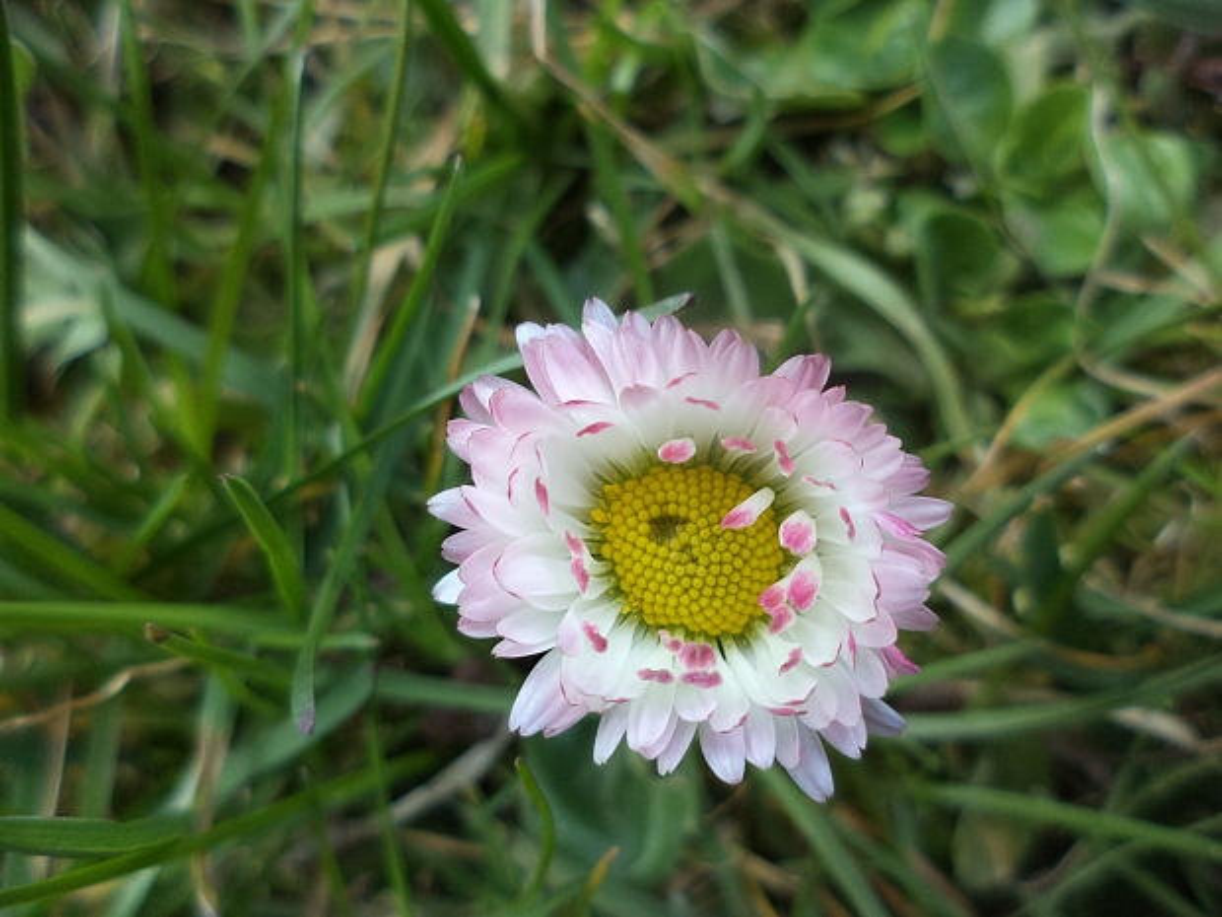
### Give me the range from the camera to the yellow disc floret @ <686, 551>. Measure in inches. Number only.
3.1

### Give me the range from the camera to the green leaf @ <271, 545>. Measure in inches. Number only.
3.2

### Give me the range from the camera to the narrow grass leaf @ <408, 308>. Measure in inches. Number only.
3.4

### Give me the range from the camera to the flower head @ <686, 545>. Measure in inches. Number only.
3.1

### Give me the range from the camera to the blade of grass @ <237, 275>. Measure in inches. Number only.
3.7

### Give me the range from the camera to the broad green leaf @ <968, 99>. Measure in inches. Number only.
3.9

